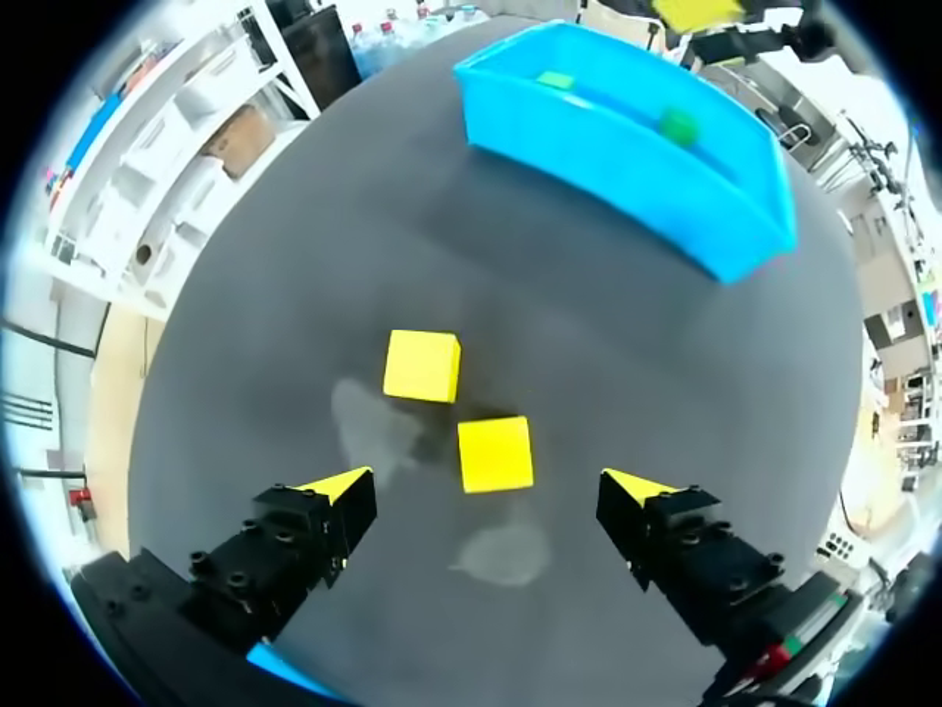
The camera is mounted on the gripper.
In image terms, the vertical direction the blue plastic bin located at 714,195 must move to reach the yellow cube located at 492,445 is down.
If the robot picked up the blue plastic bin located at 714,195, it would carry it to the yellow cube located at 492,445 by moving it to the left in the frame.
